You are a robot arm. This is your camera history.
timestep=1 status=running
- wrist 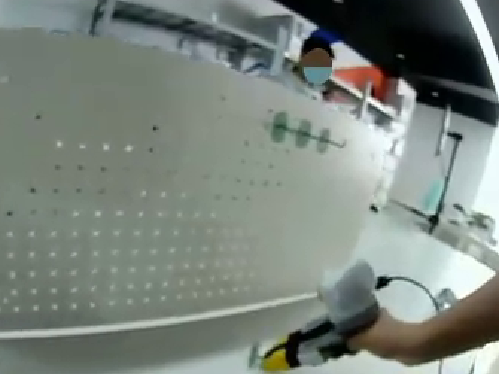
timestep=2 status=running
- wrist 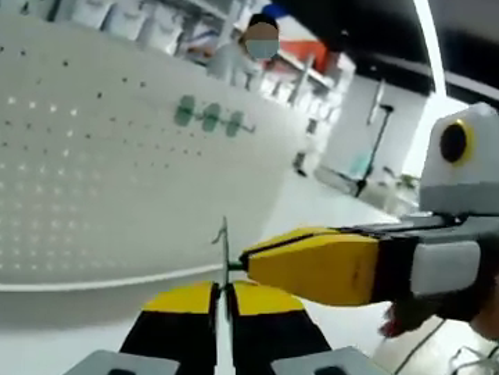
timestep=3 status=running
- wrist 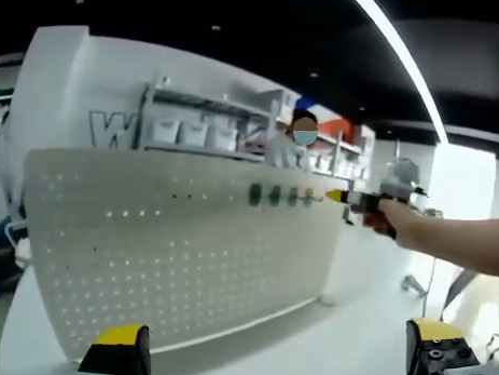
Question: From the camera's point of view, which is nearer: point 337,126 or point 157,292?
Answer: point 157,292

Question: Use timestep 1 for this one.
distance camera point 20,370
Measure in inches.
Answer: 9.7 inches

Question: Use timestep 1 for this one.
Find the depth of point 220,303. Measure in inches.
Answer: 19.2 inches

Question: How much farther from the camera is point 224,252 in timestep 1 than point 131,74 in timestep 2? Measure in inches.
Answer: 5.6 inches

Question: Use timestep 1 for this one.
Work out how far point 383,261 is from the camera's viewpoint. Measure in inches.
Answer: 40.4 inches

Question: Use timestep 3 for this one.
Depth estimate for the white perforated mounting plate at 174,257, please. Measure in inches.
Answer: 13.8 inches

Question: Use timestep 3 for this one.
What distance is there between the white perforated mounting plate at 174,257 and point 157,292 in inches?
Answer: 2.8 inches

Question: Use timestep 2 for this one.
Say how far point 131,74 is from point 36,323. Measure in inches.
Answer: 14.2 inches

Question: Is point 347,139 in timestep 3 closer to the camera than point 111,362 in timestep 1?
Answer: nope

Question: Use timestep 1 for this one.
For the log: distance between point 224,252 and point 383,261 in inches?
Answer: 30.9 inches

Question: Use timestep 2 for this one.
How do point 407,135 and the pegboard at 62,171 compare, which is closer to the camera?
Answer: the pegboard at 62,171

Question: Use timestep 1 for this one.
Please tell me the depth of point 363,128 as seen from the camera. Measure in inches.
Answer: 22.6 inches

